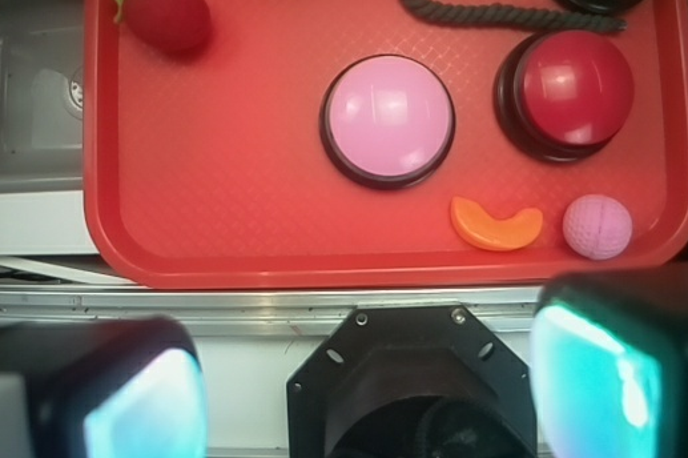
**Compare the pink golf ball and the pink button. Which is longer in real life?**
The pink button

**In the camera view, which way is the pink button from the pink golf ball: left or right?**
Left

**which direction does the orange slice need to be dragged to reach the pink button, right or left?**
Left

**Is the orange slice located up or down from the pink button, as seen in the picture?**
Down

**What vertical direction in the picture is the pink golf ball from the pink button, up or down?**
Down

